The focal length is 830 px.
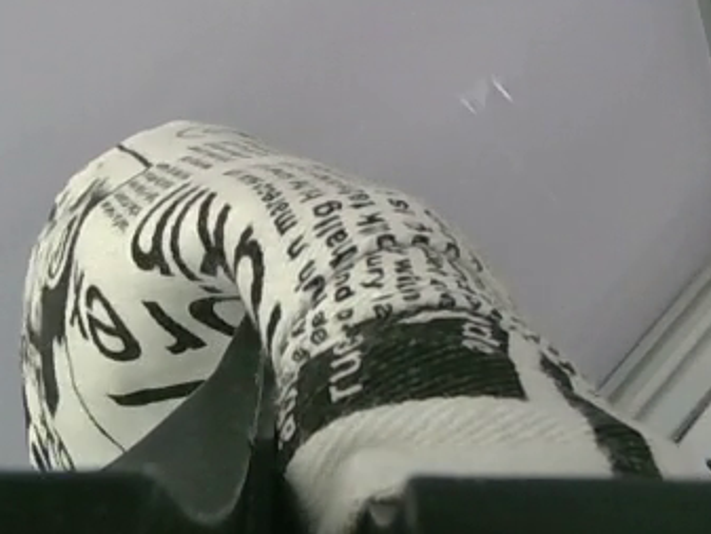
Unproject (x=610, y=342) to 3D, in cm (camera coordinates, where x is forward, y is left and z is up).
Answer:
(63.6, -19.4, -5.7)

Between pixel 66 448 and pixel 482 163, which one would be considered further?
pixel 482 163

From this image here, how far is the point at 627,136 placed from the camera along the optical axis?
0.540 m

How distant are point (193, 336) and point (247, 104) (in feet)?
0.779

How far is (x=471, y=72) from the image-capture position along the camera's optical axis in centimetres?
43.7

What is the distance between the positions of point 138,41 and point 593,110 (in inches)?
11.71

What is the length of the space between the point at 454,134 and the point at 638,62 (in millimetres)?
149

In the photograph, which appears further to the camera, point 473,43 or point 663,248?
point 663,248

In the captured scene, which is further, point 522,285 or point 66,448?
point 522,285

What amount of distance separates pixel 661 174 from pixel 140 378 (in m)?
0.506

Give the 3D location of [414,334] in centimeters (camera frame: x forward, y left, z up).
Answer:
(8.8, -0.6, -0.7)

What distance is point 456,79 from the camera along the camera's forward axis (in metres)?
0.432

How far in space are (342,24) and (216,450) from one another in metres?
0.324

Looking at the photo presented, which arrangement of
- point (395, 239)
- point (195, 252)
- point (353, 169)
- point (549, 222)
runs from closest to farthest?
point (395, 239), point (195, 252), point (353, 169), point (549, 222)

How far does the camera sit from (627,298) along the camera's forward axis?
62.4 cm

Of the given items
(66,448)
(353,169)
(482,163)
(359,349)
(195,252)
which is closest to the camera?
(359,349)

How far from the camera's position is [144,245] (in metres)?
0.145

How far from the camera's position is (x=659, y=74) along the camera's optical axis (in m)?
0.531

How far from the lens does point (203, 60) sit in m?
0.347

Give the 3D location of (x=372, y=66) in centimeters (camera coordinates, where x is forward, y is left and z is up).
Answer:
(39.8, -0.8, 9.8)

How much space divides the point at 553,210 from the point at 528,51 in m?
0.115

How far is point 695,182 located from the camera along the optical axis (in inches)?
24.05

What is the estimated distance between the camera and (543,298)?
22.19 inches
